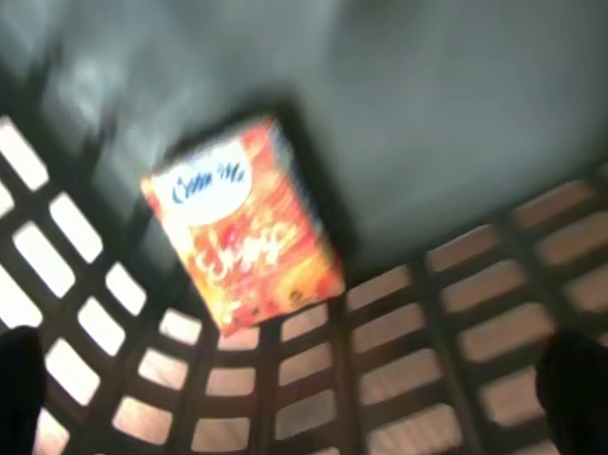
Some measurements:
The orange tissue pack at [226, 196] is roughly 5.4 centimeters across.
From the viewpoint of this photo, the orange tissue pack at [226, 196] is 20.1 centimeters away.
